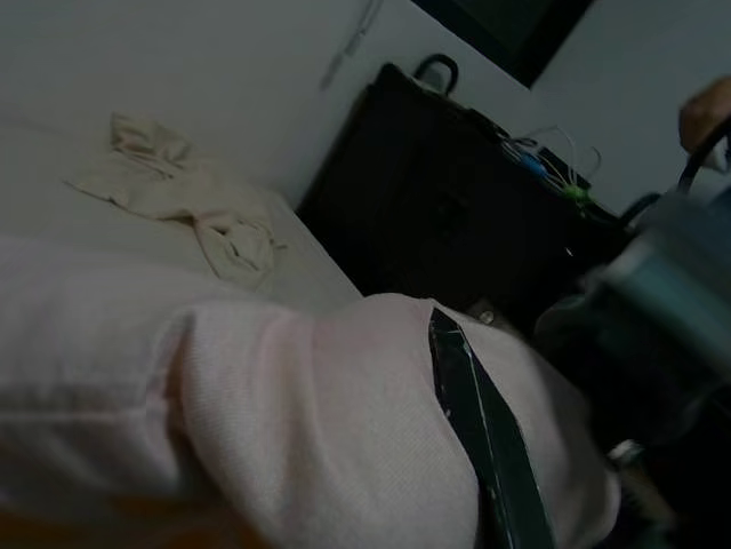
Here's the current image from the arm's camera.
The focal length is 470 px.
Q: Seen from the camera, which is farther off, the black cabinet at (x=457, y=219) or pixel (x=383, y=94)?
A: pixel (x=383, y=94)
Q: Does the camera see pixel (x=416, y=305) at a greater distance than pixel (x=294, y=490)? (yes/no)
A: yes
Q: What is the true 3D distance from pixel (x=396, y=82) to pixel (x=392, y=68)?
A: 0.044 m
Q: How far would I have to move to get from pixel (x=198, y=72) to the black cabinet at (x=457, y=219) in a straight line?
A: 0.610 m
